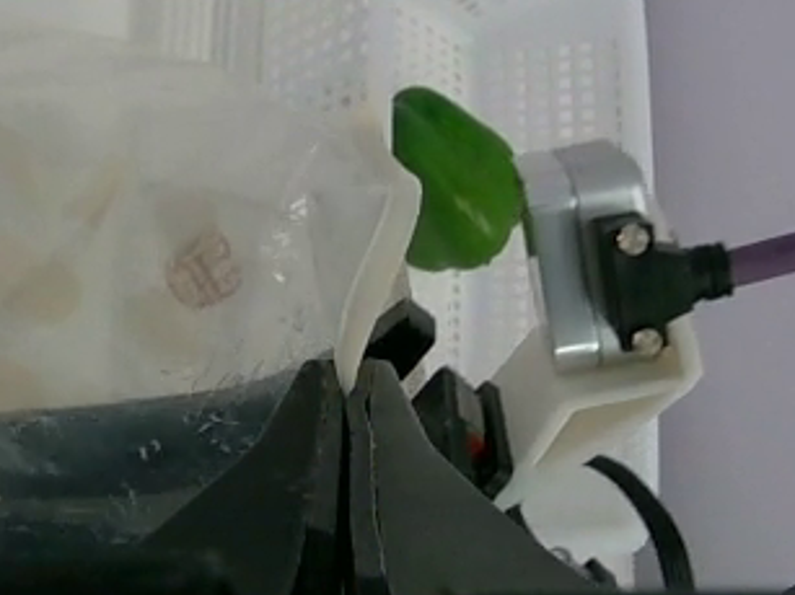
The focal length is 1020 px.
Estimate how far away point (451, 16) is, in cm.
61.8
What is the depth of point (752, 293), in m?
0.79
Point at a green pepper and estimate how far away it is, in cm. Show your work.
Pixel: (457, 153)
Opposite edges: (449, 99), (470, 269)
Apparent span = sqrt((470 - 449)**2 + (269 - 99)**2) = 171 px
Actual span ~ 8.6 cm
Depth = focal length * actual span / apparent span = 1020 * 8.6 / 171 = 51.3 cm
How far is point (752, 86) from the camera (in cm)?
81.0
